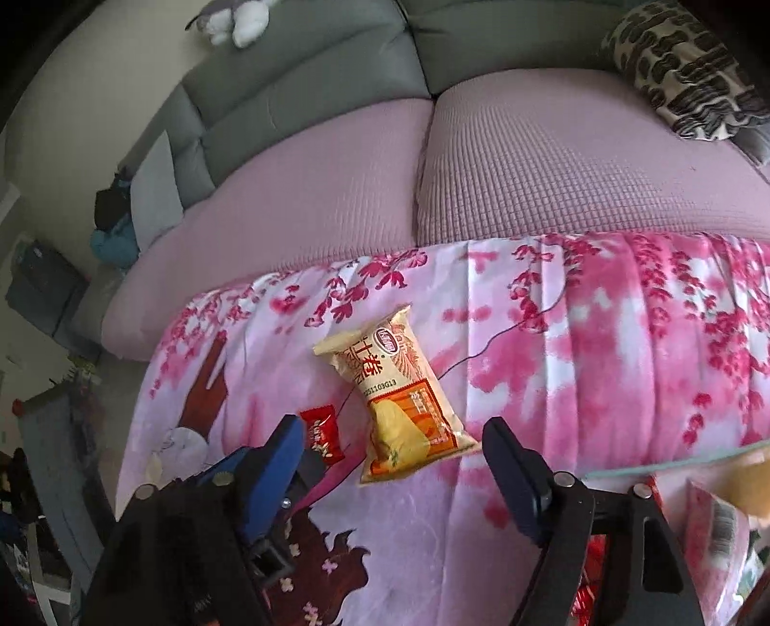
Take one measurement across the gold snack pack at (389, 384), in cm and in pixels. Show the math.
True span ~ 8.2 cm
Edges: (367, 326), (422, 467)
Apparent span = sqrt((422 - 367)**2 + (467 - 326)**2) = 151 px
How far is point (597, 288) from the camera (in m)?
0.15
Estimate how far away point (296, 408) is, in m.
0.20
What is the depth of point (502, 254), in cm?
19.9
